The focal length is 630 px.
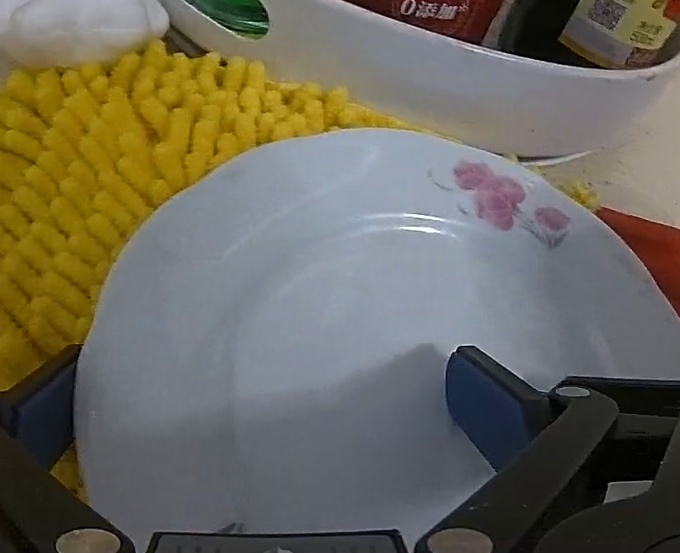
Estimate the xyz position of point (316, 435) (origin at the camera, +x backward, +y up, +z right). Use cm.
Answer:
(-14.1, -3.6, -0.5)

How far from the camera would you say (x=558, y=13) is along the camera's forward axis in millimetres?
211

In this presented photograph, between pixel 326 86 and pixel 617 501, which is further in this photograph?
pixel 326 86

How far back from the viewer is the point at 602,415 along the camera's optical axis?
94 millimetres

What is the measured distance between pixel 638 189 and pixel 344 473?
196 mm

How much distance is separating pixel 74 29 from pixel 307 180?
0.10 m

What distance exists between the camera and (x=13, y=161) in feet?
0.55

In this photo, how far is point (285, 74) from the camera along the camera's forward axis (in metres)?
0.20

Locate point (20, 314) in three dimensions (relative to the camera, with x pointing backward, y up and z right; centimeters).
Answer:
(-14.6, -1.1, -8.1)

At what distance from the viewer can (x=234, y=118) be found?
191 mm

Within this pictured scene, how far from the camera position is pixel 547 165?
9.72 inches

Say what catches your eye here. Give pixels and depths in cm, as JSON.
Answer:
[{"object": "round white tray", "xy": [365, 47], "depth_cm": 18.7}, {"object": "white plate", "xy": [365, 317], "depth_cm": 15.7}, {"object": "shaggy yellow mat", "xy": [11, 233], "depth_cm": 15.8}]

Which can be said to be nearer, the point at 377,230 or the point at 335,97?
the point at 377,230

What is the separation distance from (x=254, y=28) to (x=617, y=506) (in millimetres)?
181

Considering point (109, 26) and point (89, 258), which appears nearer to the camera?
point (89, 258)

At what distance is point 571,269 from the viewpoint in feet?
0.56

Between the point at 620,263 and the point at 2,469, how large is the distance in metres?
0.16

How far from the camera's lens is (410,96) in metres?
0.20
